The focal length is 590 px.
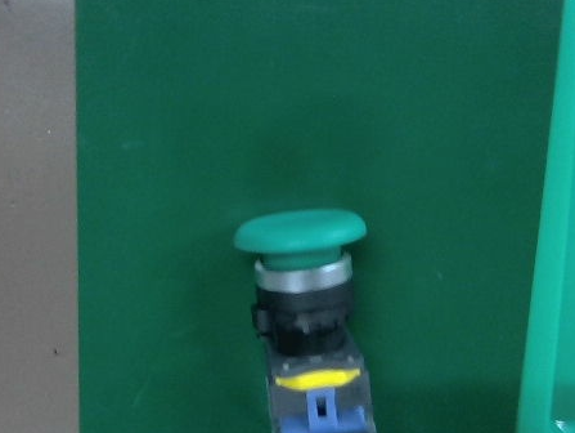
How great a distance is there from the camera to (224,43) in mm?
178

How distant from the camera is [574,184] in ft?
0.870

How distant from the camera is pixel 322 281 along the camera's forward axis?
17.3 cm

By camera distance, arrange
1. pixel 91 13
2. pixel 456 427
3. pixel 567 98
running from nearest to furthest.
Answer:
pixel 91 13, pixel 456 427, pixel 567 98

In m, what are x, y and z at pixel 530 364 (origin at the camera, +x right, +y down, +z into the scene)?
(0.102, 0.062, 0.249)

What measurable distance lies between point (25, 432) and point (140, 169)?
0.156m

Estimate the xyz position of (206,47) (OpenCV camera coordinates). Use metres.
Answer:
(-0.024, -0.050, 0.178)

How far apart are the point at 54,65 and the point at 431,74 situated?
152mm

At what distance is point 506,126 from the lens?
0.617 feet

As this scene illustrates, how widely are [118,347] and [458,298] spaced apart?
111 mm

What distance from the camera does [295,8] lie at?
0.585 feet

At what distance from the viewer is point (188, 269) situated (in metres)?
0.186

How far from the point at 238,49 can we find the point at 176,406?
115mm

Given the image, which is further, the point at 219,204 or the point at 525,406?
the point at 525,406

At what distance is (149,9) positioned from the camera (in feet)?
0.574

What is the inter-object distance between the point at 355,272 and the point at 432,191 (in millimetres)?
35

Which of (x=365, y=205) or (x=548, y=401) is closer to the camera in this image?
(x=365, y=205)

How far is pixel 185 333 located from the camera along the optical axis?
0.189 m

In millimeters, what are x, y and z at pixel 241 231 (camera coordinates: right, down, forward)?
(-14, 5, 183)

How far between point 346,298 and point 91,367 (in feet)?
0.276

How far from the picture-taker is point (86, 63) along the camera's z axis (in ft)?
0.575

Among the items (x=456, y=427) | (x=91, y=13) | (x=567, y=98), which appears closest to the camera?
(x=91, y=13)

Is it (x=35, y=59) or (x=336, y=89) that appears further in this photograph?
(x=35, y=59)
